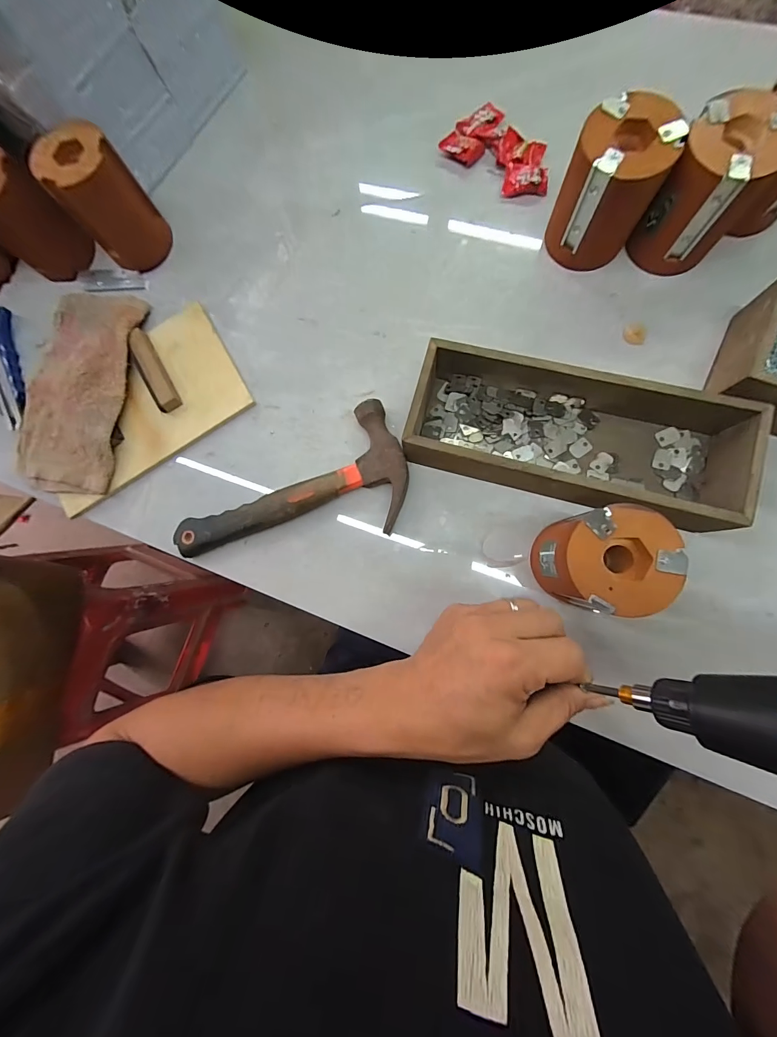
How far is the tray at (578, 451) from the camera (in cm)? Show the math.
Edge pixels: (411, 405), (763, 474)
Actual size ≈ 32.6 cm
Size in the image = sqrt((763 - 411)^2 + (474 - 405)^2) = 359 px
Focal length ≈ 380 px
Depth = focal length * actual size / size in the image = 380 * 32.6 / 359 = 34.5 cm
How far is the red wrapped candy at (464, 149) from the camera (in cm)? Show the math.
Edge pixels: (442, 139), (481, 158)
Actual size ≈ 4.8 cm
Size in the image = sqrt((481 - 442)^2 + (158 - 139)^2) = 43 px
Depth = focal length * actual size / size in the image = 380 * 4.8 / 43 = 42.4 cm
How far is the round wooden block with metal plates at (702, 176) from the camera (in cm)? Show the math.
Edge pixels: (772, 89), (670, 277)
Actual size ≈ 18.9 cm
Size in the image = sqrt((772 - 670)^2 + (277 - 89)^2) = 214 px
Depth = focal length * actual size / size in the image = 380 * 18.9 / 214 = 33.6 cm
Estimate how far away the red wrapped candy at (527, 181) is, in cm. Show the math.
Edge pixels: (502, 181), (548, 181)
Actual size ≈ 4.9 cm
Size in the image = 548 - 502 = 46 px
Depth = focal length * actual size / size in the image = 380 * 4.9 / 46 = 40.5 cm
